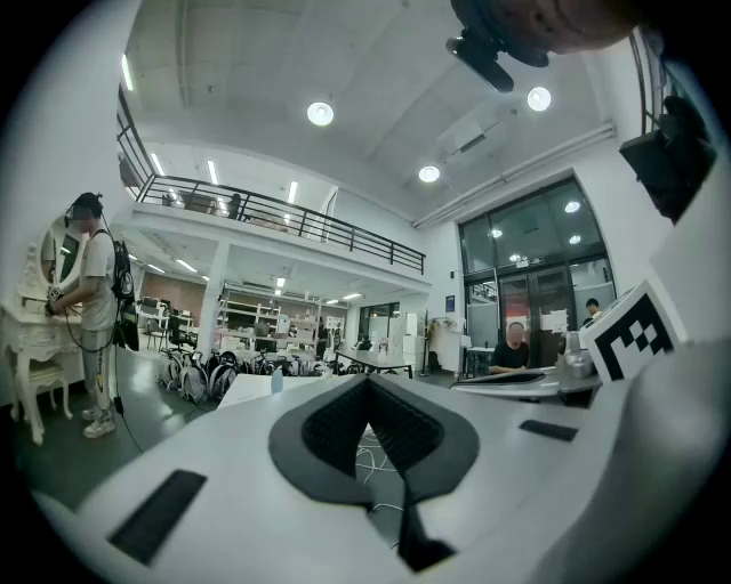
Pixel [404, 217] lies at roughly 539 cm from the camera.
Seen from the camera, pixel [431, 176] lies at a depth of 375 cm.
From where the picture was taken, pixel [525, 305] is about 308 cm away.
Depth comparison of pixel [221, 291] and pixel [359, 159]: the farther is pixel [359, 159].
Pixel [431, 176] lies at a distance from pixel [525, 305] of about 385 cm.
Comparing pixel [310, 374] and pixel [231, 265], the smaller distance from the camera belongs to pixel [310, 374].
